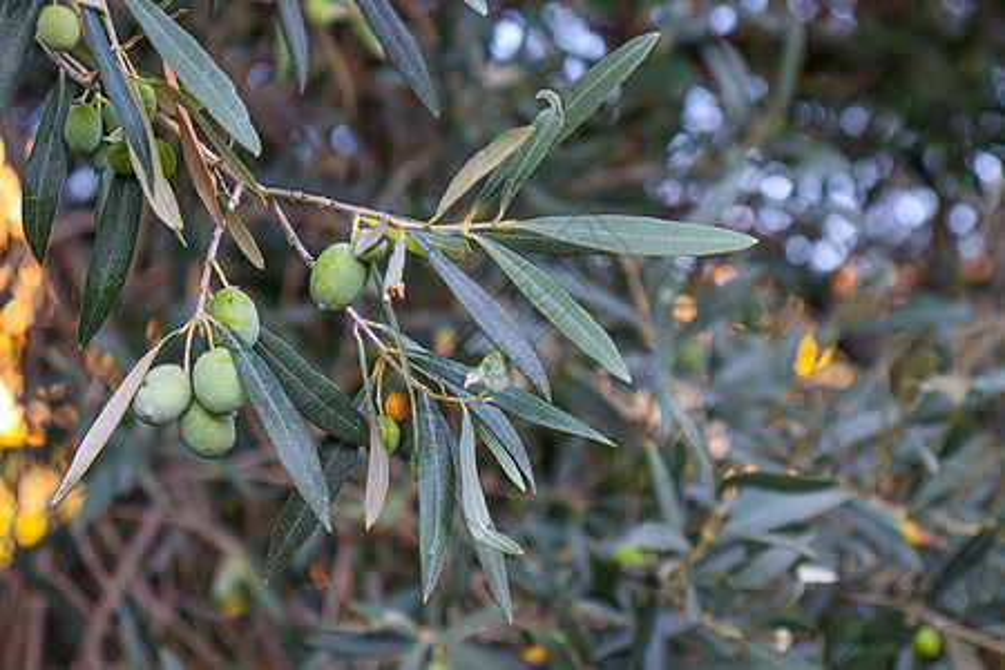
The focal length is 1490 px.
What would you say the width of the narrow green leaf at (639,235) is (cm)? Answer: Close to 1.1 centimetres.
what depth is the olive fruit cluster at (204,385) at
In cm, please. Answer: 41.0 centimetres.
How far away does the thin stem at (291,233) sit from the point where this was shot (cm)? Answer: I'd say 40.9 centimetres.
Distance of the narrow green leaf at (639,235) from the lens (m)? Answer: It's roughly 0.415 metres from the lens.
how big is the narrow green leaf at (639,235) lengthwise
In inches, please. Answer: About 2.7 inches.
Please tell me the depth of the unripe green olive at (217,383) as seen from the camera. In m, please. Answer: It's 0.409 metres away.
